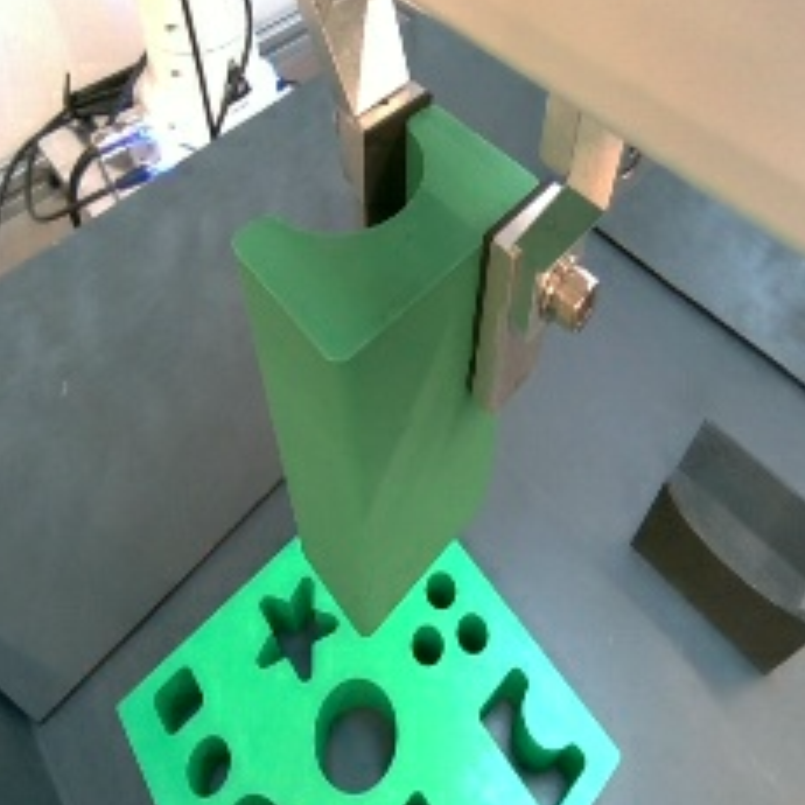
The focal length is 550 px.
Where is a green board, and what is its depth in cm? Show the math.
Location: (236, 729)
Endpoints: (120, 707), (586, 707)
Size in the image = 586 − 120 = 466 px
Real size ≈ 29.9 cm
Depth = focal length × real size / size in the image = 550 × 29.9 / 466 = 35.3 cm
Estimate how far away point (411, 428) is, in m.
0.142
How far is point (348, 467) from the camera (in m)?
0.130
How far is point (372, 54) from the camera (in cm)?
12.9
